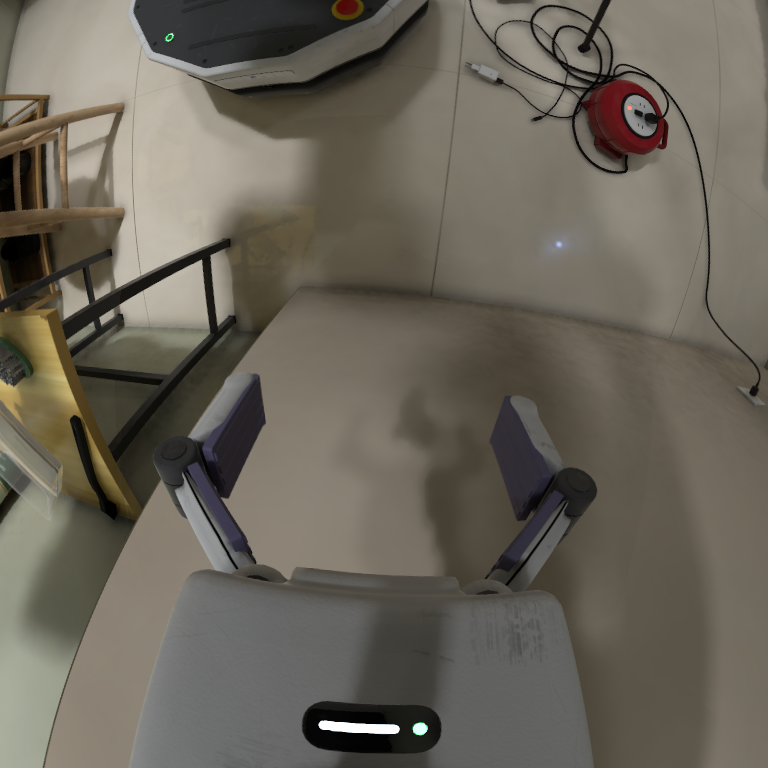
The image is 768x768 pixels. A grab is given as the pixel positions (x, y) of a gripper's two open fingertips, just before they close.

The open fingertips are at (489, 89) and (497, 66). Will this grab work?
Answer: Yes

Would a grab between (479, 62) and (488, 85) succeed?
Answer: Yes

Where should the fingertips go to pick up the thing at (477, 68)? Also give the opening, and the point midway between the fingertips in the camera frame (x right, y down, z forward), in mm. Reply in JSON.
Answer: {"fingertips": [[478, 84], [492, 64]], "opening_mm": 65, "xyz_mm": [218, -664, 498]}

